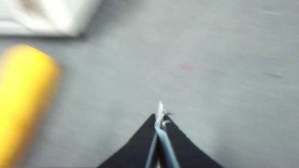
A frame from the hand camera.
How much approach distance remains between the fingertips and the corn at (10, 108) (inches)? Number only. 3.4
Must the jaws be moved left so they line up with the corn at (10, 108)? Yes
